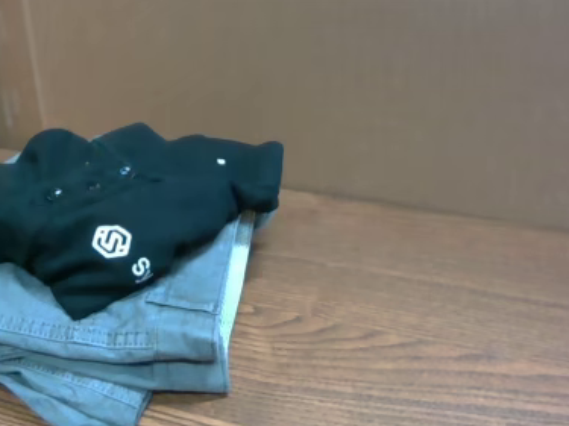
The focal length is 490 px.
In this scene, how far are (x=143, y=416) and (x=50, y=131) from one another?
0.785 feet

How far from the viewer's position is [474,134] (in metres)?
0.57

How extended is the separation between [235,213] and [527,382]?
239mm

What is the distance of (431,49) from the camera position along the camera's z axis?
530mm

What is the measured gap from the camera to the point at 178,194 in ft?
1.14

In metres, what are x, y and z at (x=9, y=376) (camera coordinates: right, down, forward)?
(-0.164, 0.098, 0.270)

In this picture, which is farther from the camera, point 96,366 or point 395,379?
point 395,379

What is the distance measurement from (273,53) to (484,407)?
0.40 meters

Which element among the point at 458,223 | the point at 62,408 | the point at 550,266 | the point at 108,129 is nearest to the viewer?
the point at 62,408

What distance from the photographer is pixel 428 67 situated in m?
0.54

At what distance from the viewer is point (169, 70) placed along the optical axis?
1.944ft

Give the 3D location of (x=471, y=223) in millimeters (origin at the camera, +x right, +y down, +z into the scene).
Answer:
(210, 13, 599)

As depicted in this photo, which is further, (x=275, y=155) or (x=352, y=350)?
(x=275, y=155)

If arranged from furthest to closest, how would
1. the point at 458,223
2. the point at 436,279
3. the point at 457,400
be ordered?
the point at 458,223, the point at 436,279, the point at 457,400

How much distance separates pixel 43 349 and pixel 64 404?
35 millimetres

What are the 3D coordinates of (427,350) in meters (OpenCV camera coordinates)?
(0.105, 0.104, 0.384)

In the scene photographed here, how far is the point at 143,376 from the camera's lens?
0.938 ft

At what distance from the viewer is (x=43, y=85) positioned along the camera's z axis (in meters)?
0.64

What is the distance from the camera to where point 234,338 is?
36.8cm

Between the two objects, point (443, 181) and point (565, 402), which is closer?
point (565, 402)

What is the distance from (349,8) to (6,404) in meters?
0.47

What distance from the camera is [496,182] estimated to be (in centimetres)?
58.9

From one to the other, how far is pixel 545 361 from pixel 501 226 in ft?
0.77
